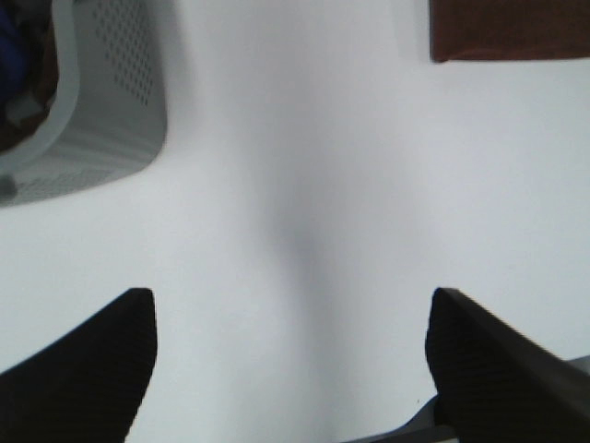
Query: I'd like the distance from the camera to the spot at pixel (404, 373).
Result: Roughly 392 millimeters
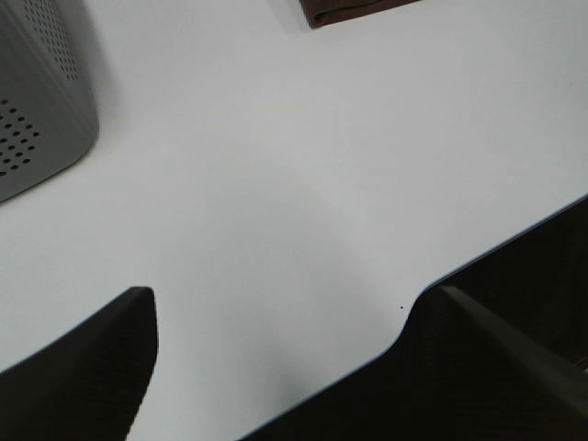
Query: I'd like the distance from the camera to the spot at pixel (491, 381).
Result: Roughly 89 millimeters
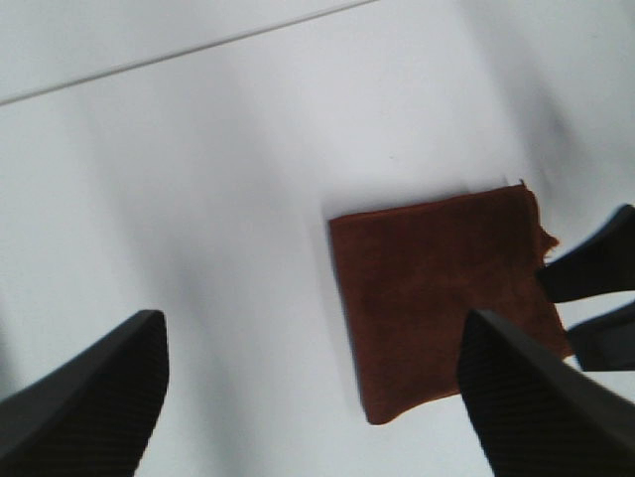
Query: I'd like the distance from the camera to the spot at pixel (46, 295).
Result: Roughly 328 millimeters
